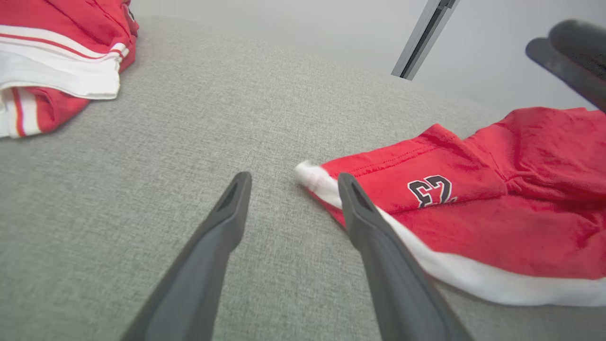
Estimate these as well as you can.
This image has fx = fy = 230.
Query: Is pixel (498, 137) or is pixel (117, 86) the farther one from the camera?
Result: Pixel (498, 137)
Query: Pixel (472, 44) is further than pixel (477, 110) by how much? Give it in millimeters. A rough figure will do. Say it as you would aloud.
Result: Two hundred seventy-five millimetres
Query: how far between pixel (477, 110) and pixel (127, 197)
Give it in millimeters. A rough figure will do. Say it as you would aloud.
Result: Four hundred thirty-nine millimetres
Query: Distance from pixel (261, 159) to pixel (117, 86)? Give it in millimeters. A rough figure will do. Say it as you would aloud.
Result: One hundred forty-two millimetres
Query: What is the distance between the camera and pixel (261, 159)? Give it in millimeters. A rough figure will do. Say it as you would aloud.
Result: One hundred seventy-six millimetres
